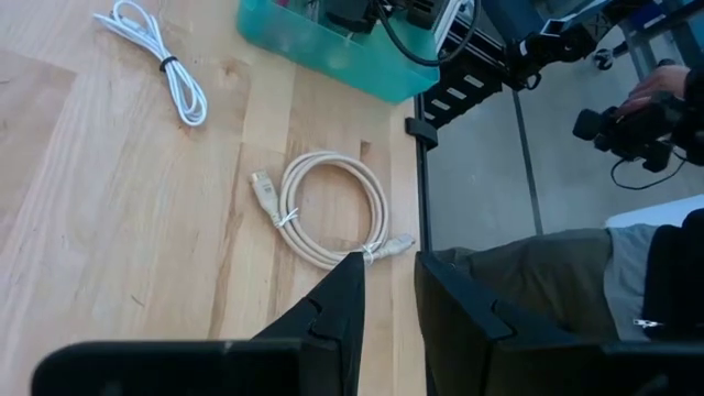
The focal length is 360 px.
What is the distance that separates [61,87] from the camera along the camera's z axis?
0.29 metres

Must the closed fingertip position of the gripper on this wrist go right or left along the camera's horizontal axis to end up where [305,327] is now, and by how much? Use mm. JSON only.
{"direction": "left", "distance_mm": 19}

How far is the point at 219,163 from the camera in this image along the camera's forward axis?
337 mm

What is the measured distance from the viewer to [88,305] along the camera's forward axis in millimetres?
252

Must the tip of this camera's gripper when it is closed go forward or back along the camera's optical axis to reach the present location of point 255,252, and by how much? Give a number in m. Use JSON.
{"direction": "forward", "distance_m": 0.220}

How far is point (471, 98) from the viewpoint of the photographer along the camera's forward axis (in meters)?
0.73

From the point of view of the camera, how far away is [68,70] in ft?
0.96

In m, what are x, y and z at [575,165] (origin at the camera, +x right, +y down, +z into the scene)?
(1.653, -0.270, 2.643)

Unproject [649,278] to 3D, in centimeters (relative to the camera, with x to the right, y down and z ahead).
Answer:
(57.2, 15.0, 68.4)

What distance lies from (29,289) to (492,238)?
1.87 m

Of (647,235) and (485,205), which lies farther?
(485,205)

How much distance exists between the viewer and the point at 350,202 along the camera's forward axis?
0.41 m

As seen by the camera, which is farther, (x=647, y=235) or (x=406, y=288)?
(x=647, y=235)

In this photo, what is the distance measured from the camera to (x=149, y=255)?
282 mm

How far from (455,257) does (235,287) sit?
33.05 inches

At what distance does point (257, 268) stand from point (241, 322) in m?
0.05

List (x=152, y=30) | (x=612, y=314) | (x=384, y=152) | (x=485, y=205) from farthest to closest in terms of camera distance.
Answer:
(x=485, y=205) > (x=612, y=314) > (x=384, y=152) > (x=152, y=30)

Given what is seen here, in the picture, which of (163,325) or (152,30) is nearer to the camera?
(163,325)

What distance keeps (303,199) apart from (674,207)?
3042 millimetres

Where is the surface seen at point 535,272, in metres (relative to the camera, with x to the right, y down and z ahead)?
(0.437, 0.171, 0.858)

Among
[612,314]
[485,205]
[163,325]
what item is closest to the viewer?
[163,325]

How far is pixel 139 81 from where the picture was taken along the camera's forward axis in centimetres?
32.0

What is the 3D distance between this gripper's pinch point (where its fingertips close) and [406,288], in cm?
31.5

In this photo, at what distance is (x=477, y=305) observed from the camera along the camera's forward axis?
7.1cm

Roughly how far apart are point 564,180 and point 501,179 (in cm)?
74.4

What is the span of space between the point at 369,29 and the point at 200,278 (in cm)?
32.0

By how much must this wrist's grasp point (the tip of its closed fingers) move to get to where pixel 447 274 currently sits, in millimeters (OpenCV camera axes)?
(13, -1, -22)
